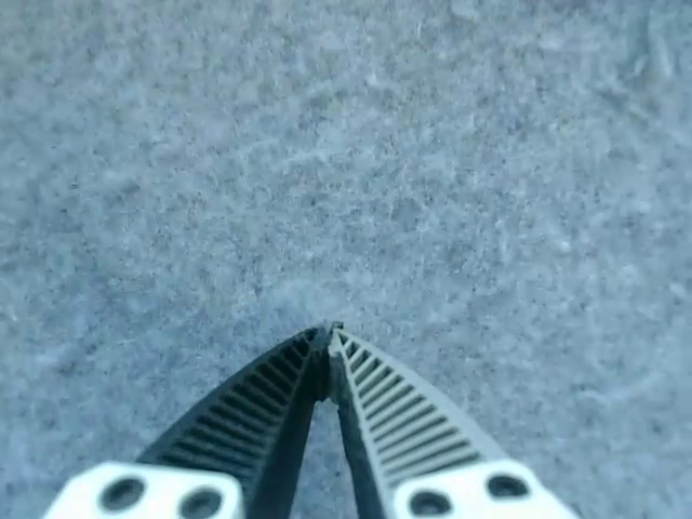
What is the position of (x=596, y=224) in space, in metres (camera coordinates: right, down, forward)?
(0.065, -0.010, 0.128)

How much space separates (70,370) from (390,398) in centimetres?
10.4

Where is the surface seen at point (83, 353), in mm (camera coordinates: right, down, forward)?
(-78, 27, 147)

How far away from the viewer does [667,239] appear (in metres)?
0.12

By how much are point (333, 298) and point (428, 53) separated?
7.4cm

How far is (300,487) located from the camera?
134 millimetres

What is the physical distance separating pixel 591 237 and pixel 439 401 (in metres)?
0.07

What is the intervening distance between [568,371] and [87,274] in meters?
0.14

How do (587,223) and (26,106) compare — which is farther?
(26,106)

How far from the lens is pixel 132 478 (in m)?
0.07

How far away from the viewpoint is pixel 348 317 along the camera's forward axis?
0.14 metres

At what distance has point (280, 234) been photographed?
0.14m

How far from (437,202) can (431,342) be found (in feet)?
0.12

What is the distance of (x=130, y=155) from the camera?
5.87 inches

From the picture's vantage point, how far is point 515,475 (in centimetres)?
7.5

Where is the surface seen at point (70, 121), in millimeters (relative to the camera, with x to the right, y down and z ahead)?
(-86, -43, 153)

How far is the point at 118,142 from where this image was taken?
150mm

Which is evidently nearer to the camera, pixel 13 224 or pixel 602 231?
pixel 602 231

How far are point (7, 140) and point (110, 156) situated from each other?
37 mm

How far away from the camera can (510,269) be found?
0.13m
